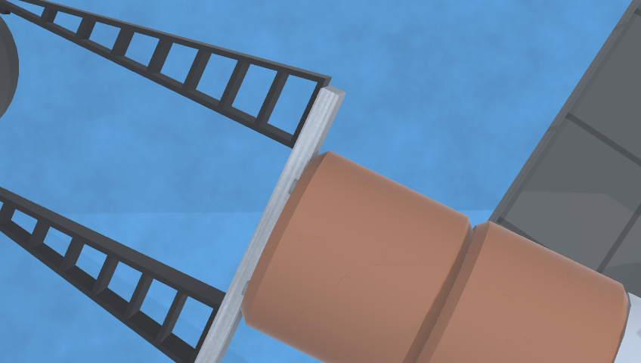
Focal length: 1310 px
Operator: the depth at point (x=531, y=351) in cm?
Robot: 36.8
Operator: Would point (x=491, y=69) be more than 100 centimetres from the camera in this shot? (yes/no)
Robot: yes
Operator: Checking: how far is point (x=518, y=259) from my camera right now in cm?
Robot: 38.1
